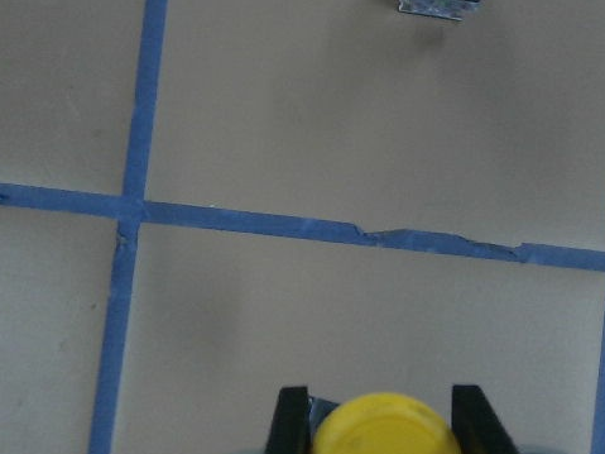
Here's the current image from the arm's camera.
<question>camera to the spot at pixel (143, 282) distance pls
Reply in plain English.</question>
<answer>Around 27.4 cm.</answer>
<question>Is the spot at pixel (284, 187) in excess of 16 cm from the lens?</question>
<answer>Yes</answer>
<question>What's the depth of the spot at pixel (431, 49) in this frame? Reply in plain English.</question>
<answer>27.9 cm, roughly.</answer>
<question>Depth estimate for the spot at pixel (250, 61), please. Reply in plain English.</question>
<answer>Depth: 27.5 cm.</answer>
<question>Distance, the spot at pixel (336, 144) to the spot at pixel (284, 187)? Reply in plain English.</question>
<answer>Roughly 3.2 cm in a straight line.</answer>
